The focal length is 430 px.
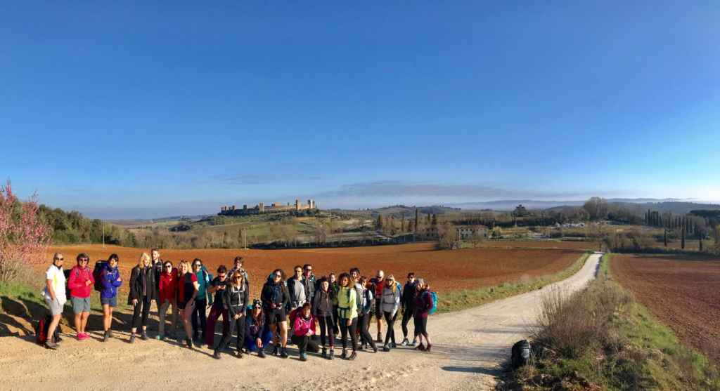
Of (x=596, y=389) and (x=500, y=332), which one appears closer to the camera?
(x=596, y=389)

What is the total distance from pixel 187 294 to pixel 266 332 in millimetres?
1929

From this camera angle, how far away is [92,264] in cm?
3269

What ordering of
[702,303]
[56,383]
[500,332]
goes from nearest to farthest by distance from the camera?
[56,383]
[500,332]
[702,303]

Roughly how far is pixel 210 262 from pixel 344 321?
45.6 m

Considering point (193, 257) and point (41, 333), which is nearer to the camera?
point (41, 333)

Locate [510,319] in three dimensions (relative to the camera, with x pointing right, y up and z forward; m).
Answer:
(5.50, -4.54, 15.84)

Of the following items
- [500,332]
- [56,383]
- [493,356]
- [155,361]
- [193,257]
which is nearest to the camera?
[56,383]

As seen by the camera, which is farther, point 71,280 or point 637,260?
point 637,260

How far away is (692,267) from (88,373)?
3008 inches

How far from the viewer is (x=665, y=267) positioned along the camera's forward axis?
2450 inches

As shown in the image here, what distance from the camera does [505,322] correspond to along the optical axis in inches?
593

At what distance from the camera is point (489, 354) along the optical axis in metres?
10.5

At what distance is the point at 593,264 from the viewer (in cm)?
6088

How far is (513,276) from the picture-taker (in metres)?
43.7

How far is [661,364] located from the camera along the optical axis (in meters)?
10.2

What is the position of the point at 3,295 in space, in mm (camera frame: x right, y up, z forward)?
(-8318, -2344, 10070)

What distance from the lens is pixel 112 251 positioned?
5419cm

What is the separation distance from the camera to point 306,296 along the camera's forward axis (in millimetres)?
10250

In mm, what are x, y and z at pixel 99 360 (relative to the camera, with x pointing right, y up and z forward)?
(-4904, -3111, 8133)

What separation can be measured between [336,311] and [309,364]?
1.31 metres

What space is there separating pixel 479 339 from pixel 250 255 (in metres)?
61.4

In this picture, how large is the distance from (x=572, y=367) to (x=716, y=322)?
18.4 metres
